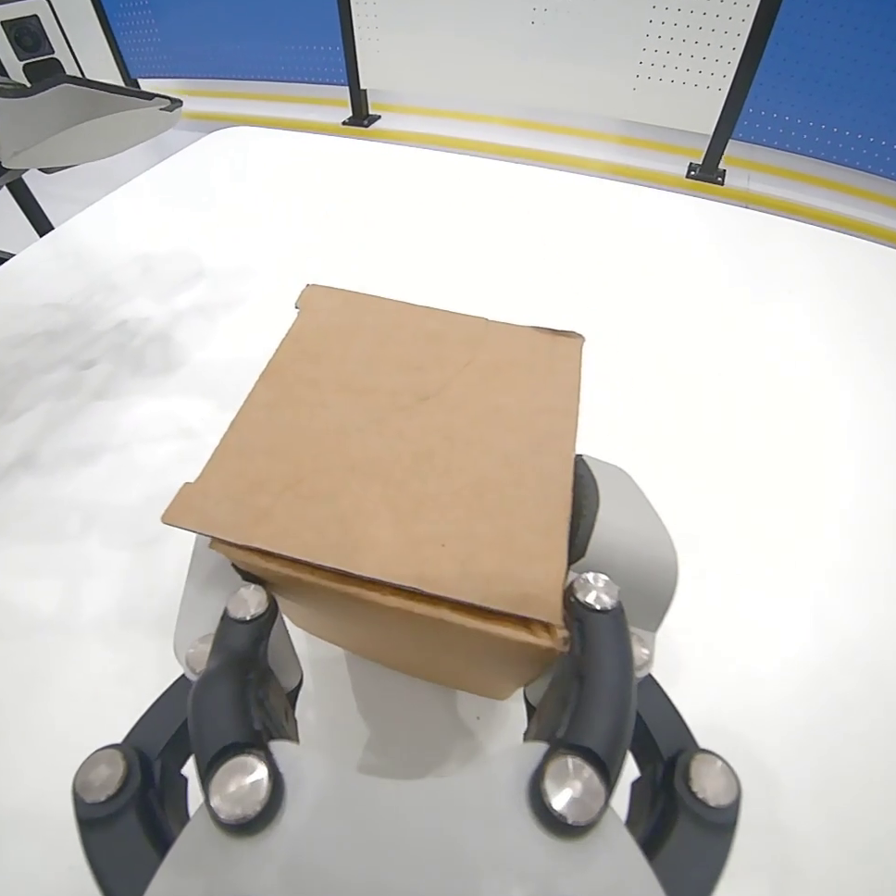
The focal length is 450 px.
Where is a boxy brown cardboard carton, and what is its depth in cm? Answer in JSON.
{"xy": [403, 457], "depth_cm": 9.4}
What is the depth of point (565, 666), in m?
0.08
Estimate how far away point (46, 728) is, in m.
0.15
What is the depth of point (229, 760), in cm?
5.9
